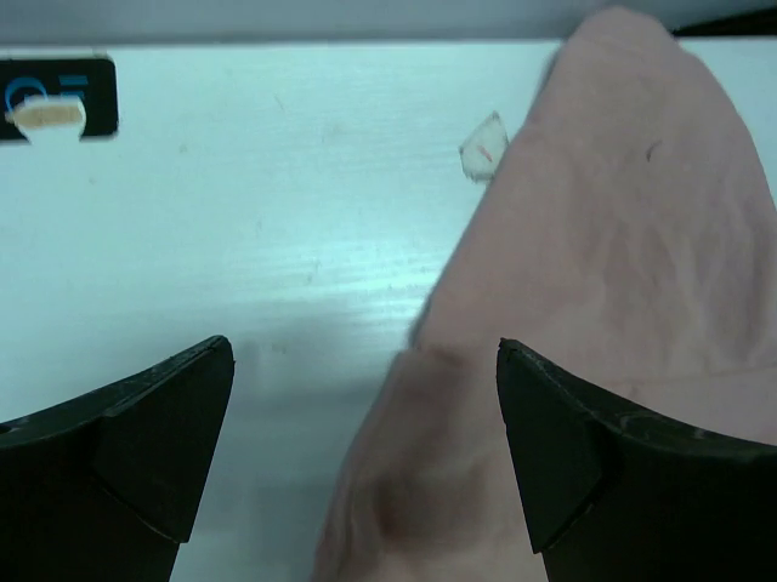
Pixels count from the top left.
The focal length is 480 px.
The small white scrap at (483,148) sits 4.5 in from the gripper's fingertips.
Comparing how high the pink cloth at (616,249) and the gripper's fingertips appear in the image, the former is higher.
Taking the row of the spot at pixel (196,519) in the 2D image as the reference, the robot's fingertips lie above it.
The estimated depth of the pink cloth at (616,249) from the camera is 8.4 in.
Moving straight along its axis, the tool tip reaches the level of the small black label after 4.2 in.
